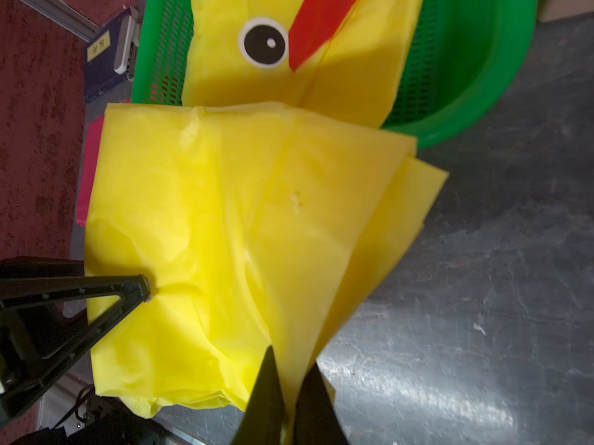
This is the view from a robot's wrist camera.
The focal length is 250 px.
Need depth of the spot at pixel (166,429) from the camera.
356 millimetres
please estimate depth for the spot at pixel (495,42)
147 millimetres
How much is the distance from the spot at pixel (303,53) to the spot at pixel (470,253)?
218 millimetres
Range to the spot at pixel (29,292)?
125 millimetres
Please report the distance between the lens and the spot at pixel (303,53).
214 millimetres
